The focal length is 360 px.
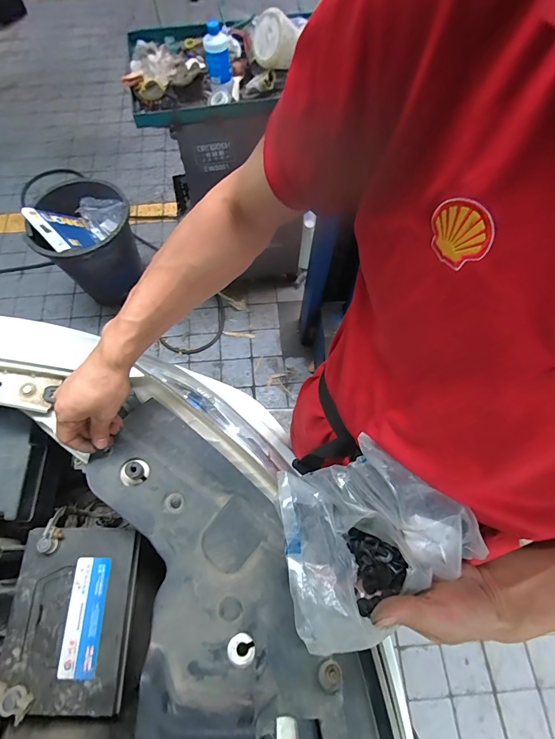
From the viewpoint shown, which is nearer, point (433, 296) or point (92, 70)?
point (433, 296)

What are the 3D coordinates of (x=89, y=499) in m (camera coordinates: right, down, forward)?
(-0.384, 0.266, 0.704)

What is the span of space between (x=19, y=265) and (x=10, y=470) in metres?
1.526

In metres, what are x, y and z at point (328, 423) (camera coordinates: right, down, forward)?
(0.066, 0.073, 0.470)

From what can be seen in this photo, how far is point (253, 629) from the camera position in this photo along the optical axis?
438mm

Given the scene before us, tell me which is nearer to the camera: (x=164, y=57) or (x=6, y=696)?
(x=6, y=696)

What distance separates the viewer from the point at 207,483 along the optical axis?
1.638 ft

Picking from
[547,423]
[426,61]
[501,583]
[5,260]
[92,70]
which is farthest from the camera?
[92,70]

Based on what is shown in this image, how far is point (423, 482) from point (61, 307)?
69.71 inches

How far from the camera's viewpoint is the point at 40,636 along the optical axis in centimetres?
45.8

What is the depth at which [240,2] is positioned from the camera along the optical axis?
6.674 feet

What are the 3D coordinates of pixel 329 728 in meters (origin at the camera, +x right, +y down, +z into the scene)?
(0.058, 0.410, 0.399)

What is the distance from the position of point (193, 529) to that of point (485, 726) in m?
1.518

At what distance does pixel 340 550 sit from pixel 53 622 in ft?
1.405

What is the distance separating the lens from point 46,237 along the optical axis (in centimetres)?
127.6

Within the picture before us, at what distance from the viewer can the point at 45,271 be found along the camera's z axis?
1.671 metres

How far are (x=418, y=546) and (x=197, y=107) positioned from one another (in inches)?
44.75

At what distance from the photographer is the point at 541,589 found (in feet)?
1.065

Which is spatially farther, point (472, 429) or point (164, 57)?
point (164, 57)

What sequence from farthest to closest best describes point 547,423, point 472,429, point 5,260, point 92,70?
point 92,70
point 5,260
point 472,429
point 547,423

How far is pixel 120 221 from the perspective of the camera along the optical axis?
1398 mm

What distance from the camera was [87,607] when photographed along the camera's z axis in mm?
478

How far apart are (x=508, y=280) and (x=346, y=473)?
24.1 centimetres
